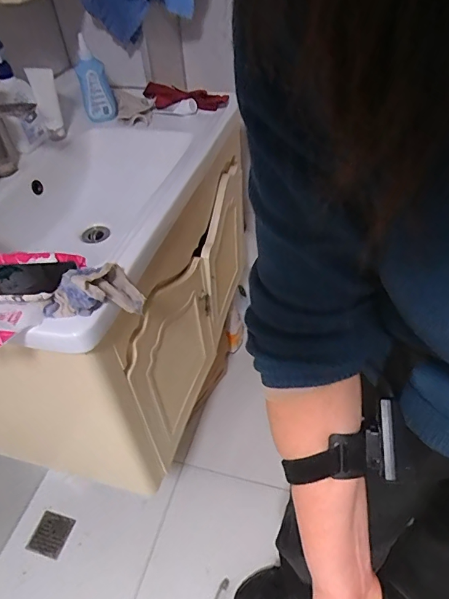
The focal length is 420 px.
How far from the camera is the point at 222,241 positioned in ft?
3.502

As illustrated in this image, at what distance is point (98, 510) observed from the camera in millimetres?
1216

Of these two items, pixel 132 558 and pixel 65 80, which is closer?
pixel 65 80

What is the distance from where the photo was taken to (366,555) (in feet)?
1.172

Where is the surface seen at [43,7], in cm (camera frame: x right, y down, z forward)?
(-44.6, -72.1, 104.7)

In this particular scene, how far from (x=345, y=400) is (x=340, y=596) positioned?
0.152 meters

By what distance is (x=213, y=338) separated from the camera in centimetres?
110.4

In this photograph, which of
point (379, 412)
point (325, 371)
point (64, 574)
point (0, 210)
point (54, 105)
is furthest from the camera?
point (64, 574)

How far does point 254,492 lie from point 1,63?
122.7 centimetres

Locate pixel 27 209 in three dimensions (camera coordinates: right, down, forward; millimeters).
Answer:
(-410, -188, 884)

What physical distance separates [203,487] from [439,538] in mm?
786

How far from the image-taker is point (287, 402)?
0.342 metres

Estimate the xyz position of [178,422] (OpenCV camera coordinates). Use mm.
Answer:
(-102, 270, 932)

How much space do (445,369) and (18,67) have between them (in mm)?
1001

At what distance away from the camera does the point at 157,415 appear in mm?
811

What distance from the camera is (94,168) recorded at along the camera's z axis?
1.010m

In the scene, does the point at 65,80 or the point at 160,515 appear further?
the point at 160,515

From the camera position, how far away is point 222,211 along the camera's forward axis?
1.026m

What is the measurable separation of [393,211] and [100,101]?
99.7 centimetres

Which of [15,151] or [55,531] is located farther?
[55,531]

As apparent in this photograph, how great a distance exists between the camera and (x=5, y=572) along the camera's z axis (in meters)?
1.091

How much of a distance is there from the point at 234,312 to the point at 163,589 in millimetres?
842

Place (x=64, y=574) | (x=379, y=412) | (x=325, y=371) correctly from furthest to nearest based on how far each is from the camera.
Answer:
(x=64, y=574)
(x=379, y=412)
(x=325, y=371)
